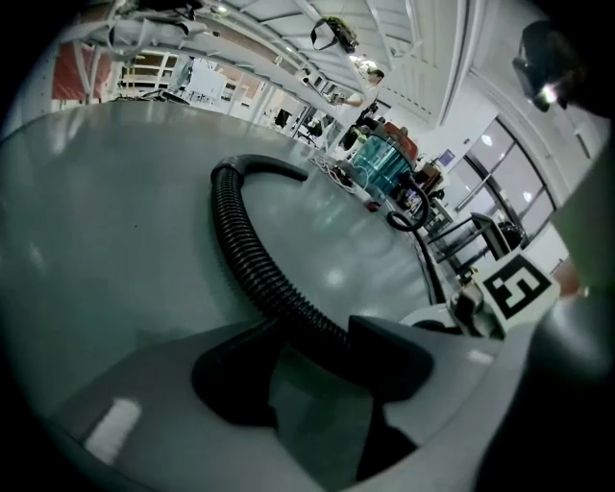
Give the depth of the spot at pixel column 314, row 209 relative to the camera. roughly 40.2 cm
camera to the spot at pixel column 327, row 278 distance pls roughly 26.0 cm
Where along the depth axis is the spot at pixel column 411, row 206, counting from the camera? roughly 341.7 cm
So how far away from us is the spot at pixel column 256, row 186 in this picture? roughly 30.8 cm
I'd like the distance from the camera to the spot at pixel column 380, row 153. roughly 61.4 cm
In terms of distance to the camera, which is greater: the spot at pixel column 207, row 203 or the spot at pixel column 414, row 138? the spot at pixel column 414, row 138
Now find how far the spot at pixel column 256, row 186 is from the spot at pixel column 414, row 138. roughly 481.1 cm
